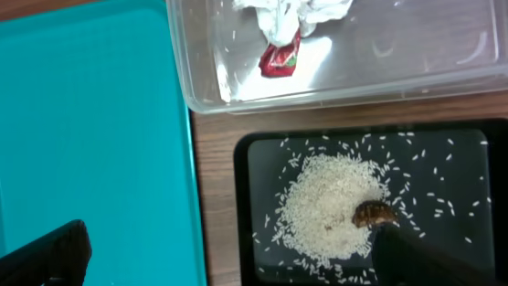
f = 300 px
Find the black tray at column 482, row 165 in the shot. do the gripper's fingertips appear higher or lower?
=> Lower.
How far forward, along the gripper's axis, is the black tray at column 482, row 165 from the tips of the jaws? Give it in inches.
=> 7.4 inches.
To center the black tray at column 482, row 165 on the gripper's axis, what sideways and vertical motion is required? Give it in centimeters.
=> 25.8 centimeters right, 8.8 centimeters down.
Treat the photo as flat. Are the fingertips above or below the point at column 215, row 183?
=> Below.
